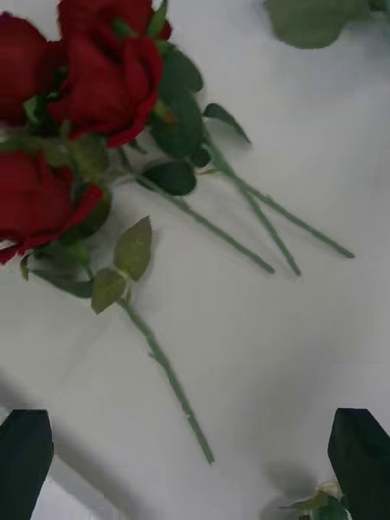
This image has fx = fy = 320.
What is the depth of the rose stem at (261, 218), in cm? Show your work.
True span ≈ 15.3 cm
Opposite edges: (206, 143), (300, 270)
Span in pixels = sqrt((300 - 206)^2 + (270 - 143)^2) = 158 px
Depth = focal length * true span / span in pixels = 320 * 15.3 / 158 = 31.0 cm
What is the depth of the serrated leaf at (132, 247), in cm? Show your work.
True span ≈ 4.5 cm
Opposite edges: (130, 277), (134, 224)
Span in pixels = sqrt((134 - 130)^2 + (277 - 224)^2) = 53 px
Depth = focal length * true span / span in pixels = 320 * 4.5 / 53 = 27.2 cm
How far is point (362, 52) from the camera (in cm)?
35.1
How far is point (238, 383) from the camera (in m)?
0.30
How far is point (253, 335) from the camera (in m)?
0.30
